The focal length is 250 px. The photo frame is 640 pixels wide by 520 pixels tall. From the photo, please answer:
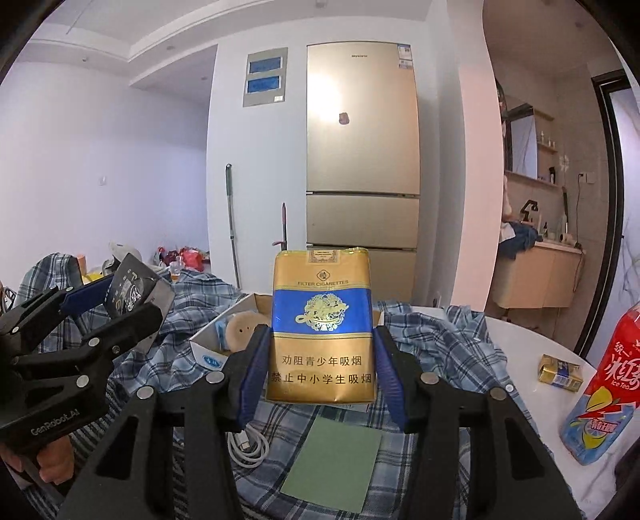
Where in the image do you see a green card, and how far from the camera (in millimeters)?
(332, 464), 167 millimeters

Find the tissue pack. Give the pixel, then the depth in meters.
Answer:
[136, 292], 0.117 meters

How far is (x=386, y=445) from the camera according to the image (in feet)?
0.626

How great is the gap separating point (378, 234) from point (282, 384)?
3.447 ft

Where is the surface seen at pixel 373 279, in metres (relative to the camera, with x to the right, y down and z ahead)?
(0.259, 0.059, 1.154)

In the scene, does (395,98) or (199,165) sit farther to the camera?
(199,165)

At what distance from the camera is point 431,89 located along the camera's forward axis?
1.254m

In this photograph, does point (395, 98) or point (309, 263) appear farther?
point (395, 98)

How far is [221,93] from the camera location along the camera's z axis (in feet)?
4.850

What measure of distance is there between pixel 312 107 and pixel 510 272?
1348mm

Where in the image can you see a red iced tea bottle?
[600,384]

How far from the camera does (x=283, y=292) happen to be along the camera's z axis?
12.9 centimetres

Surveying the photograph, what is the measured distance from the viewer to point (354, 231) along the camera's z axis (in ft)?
3.654

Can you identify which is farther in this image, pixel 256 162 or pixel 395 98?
pixel 256 162

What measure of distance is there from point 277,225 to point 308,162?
28.23 inches

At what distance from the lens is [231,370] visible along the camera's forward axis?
8.2 cm

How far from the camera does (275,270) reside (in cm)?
13.8

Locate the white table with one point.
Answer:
(532, 400)

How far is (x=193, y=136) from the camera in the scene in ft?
9.426

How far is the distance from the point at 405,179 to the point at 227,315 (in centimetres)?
95.2

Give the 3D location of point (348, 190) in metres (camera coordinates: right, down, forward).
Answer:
(0.131, -0.346, 1.067)

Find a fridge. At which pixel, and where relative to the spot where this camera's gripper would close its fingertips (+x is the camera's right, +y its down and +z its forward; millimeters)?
(360, 152), offset (185, -549, 878)
